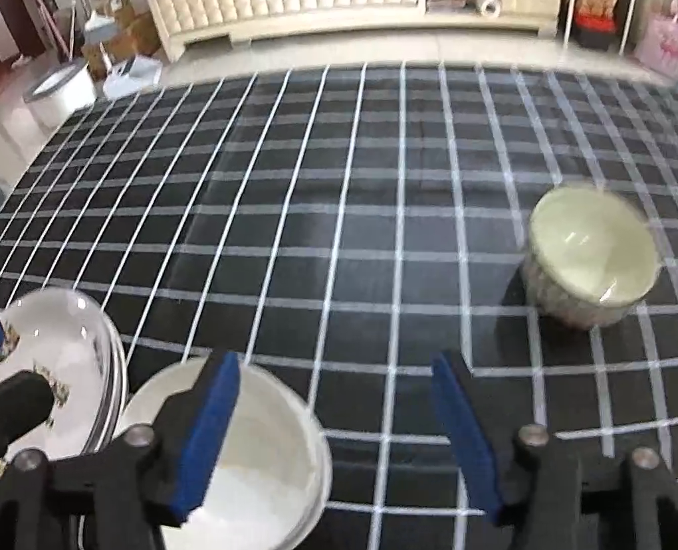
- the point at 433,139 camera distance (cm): 39
